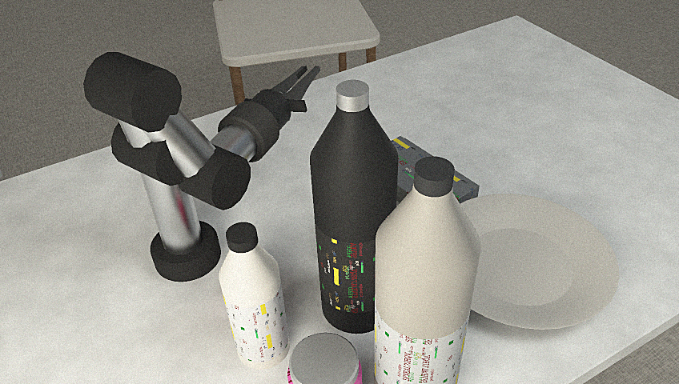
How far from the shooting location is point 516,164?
3.103 feet

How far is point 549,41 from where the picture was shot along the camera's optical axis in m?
1.247

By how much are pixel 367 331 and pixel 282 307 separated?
12.4 cm

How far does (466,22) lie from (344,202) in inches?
92.17

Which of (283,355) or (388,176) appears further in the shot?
(283,355)

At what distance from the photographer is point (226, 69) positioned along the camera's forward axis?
2466 millimetres

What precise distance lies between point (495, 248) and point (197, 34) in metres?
2.228

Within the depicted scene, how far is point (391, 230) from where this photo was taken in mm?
486

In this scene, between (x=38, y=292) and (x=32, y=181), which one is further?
(x=32, y=181)

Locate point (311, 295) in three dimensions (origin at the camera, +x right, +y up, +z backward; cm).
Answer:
(-3.5, -13.1, -76.1)

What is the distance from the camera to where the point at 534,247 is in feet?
2.642

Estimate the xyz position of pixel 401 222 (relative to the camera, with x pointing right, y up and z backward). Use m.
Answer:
(0.049, -0.024, -0.476)

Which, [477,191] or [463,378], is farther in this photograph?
[477,191]

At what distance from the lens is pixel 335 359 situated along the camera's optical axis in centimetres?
57.8

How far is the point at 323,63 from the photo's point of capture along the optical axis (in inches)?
97.44

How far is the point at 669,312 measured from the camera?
2.375ft

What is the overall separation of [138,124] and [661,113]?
34.49 inches
